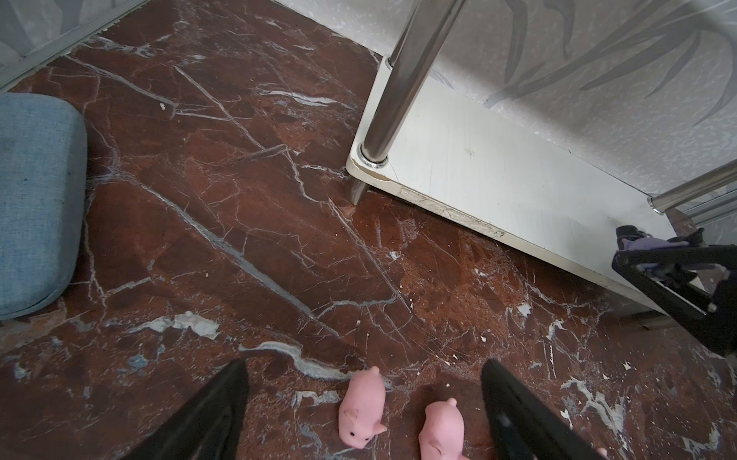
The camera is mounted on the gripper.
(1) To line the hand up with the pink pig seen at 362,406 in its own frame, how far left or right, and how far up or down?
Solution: left: 2 mm, down: 100 mm
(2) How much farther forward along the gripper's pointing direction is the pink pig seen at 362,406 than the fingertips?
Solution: 50 mm
